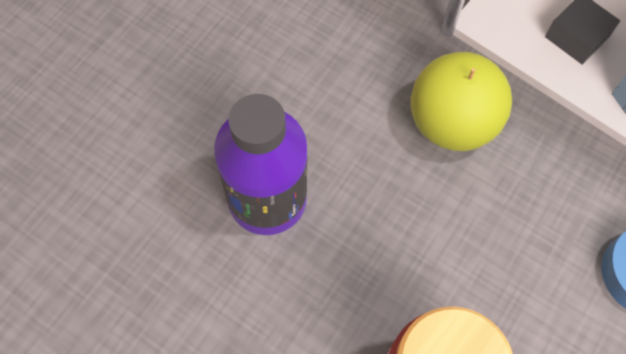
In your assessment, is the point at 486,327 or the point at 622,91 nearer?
the point at 486,327

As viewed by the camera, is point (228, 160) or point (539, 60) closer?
point (228, 160)

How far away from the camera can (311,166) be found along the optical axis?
0.498 meters

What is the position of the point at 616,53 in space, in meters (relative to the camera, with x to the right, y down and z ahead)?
(0.221, -0.090, 0.527)

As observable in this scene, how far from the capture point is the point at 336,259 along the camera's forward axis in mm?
472

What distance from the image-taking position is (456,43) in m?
0.538

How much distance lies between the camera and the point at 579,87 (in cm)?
51.5

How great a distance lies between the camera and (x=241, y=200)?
16.81 inches

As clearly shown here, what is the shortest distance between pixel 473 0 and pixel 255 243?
0.247 m

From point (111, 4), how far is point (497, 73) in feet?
0.954

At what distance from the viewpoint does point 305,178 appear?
0.439 m

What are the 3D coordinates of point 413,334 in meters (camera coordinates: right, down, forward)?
(0.050, 0.078, 0.359)

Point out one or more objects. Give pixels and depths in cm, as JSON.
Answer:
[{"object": "bottle", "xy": [263, 165], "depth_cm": 39.5}]

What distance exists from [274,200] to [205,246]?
0.255 ft

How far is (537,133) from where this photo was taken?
1.672 feet

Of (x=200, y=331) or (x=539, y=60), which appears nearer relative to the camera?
(x=200, y=331)

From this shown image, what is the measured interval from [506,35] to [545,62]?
3.4 centimetres

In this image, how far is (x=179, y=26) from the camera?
54.2cm
